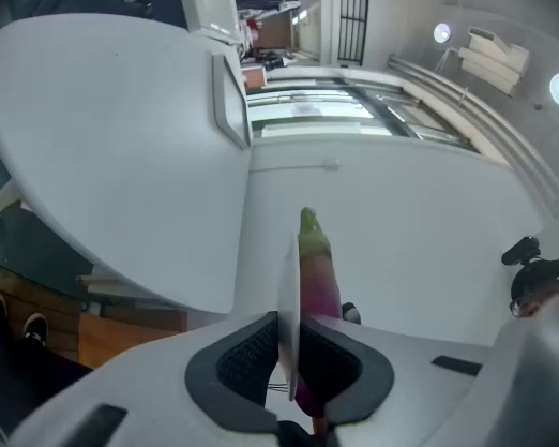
- What is the true 3D distance from the eggplant at pixel x=318, y=279 to point x=131, y=209?
- about 23.9 centimetres
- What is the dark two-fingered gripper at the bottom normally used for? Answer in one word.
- Grasping
- Check whether the distance from the camera to point x=131, y=209 exceeds 8 centimetres.
- yep
- Guess how far the eggplant at pixel x=318, y=279 is from the lens.
- about 11.5 centimetres
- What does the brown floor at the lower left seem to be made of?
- Wood or wood-look planks
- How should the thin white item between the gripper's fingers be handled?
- Hold it gently but firmly by its edge so it doesn't slip or get damaged.
- What is the distance between point x=418, y=162 and point x=307, y=282, measured point to point?
- about 158.4 centimetres
